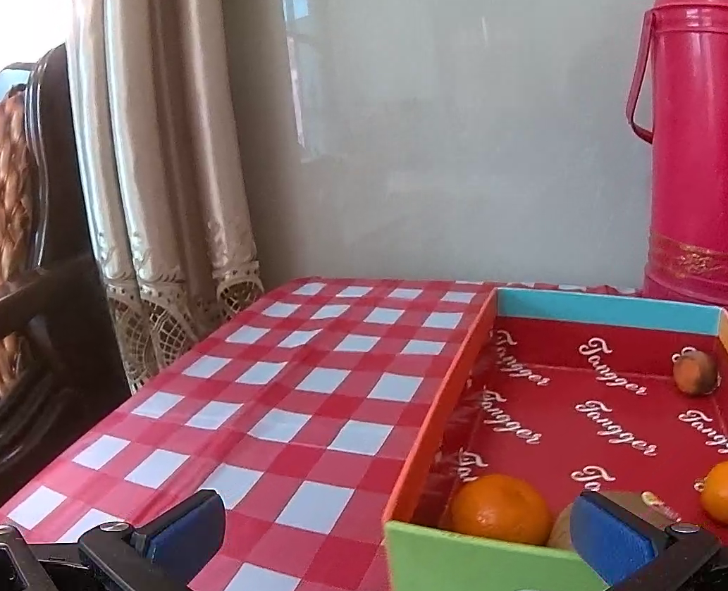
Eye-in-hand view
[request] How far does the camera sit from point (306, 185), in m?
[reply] 0.653 meters
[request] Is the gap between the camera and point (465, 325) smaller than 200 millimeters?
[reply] No
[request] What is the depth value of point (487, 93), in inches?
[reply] 21.2 inches
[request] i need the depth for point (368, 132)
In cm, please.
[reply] 60.2 centimeters
